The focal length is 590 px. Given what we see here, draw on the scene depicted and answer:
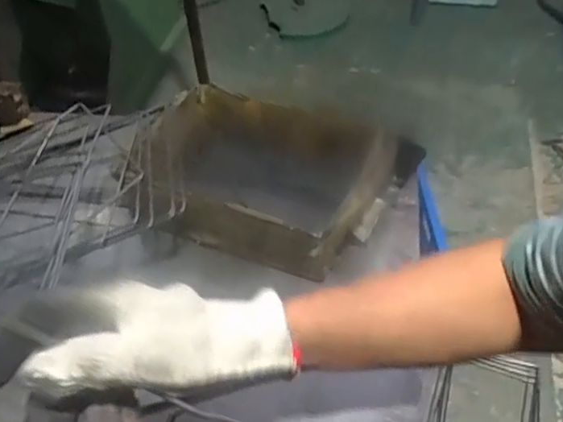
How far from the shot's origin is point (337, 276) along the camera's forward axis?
23.03 inches

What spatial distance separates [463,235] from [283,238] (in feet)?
3.404

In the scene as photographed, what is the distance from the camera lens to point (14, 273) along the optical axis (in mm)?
556

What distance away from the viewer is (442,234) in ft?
4.640

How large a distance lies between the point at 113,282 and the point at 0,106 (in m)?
0.327

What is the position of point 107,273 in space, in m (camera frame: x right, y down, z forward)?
(-0.173, 0.062, 0.596)

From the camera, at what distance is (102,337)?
0.305m

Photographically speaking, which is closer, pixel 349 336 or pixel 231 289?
pixel 349 336

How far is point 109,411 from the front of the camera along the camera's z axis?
0.320m

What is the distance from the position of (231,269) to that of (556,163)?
133.9cm

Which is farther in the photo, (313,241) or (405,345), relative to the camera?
(313,241)

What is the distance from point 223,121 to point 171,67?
1457 mm

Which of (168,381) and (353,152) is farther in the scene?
(353,152)

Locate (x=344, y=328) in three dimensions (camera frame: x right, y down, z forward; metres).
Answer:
(0.038, 0.070, 0.349)

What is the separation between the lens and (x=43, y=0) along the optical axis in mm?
1682

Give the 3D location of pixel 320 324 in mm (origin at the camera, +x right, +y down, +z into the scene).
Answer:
(23, 67, 344)

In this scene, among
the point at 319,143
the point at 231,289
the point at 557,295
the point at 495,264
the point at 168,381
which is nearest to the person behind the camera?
the point at 168,381

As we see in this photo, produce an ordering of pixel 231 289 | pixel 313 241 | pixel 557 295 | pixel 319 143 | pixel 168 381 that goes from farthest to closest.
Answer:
pixel 319 143, pixel 231 289, pixel 313 241, pixel 557 295, pixel 168 381

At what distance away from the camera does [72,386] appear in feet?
0.950

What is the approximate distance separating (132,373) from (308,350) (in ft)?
0.338

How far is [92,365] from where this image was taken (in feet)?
0.959

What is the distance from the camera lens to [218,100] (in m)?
0.710

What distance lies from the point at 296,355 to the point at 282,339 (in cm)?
1.4
